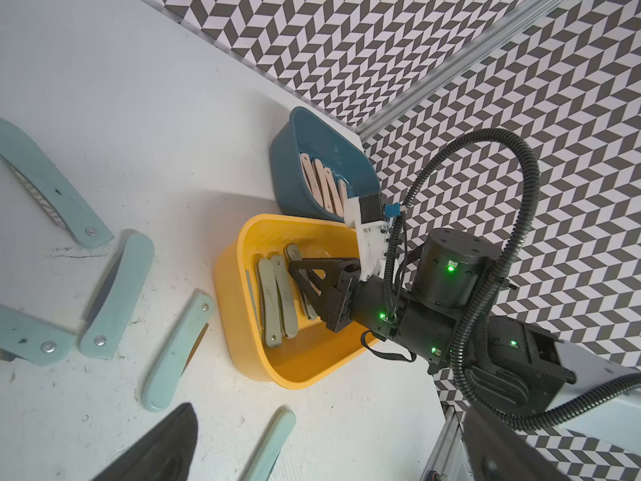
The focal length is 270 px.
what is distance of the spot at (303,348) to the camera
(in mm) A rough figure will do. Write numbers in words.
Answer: Three hundred forty-four millimetres.
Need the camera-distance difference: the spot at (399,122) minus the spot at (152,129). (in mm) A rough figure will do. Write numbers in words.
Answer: Four hundred eighty-one millimetres.
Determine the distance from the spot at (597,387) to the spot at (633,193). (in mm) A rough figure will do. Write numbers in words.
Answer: Five hundred six millimetres.
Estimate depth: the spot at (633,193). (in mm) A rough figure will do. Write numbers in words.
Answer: Five hundred four millimetres.
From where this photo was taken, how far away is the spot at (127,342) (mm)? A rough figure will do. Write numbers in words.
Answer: Two hundred six millimetres.
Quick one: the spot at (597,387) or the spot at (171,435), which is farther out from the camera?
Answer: The spot at (597,387).
